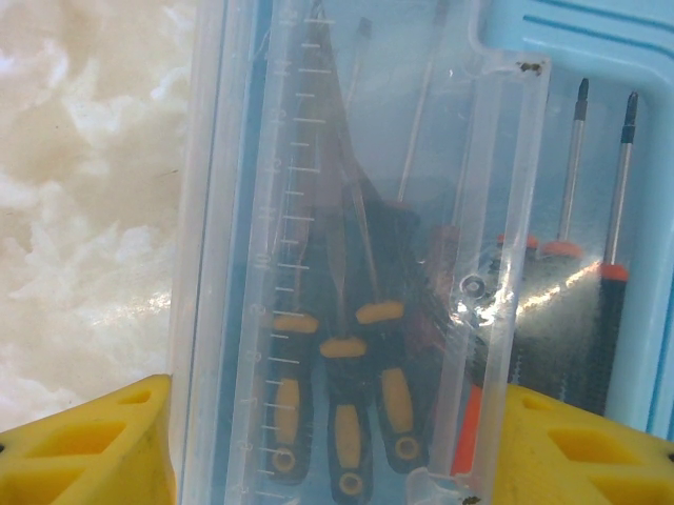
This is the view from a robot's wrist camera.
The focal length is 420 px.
Question: Is the spot at pixel (78, 470) at a shallower depth than the spot at pixel (162, 285)?
Answer: yes

Question: For this image, determine the depth of the spot at pixel (33, 269). A rough figure will do. Say it as you would aloud.
Answer: one hundred ninety-five millimetres

Question: Estimate the distance from the camera to the spot at pixel (157, 126). A rough figure will do. Say it as you would aloud.
Answer: one hundred ninety-nine millimetres

Question: Depth estimate for the spot at pixel (21, 320), please. A rough figure will do. Say it as you would aloud.
Answer: one hundred ninety-six millimetres

Question: i need the depth for the spot at pixel (28, 300)
A rough figure will do. Say it as you would aloud.
Answer: one hundred ninety-six millimetres

Question: The spot at pixel (39, 117): less than 360 millimetres from camera?
Answer: yes

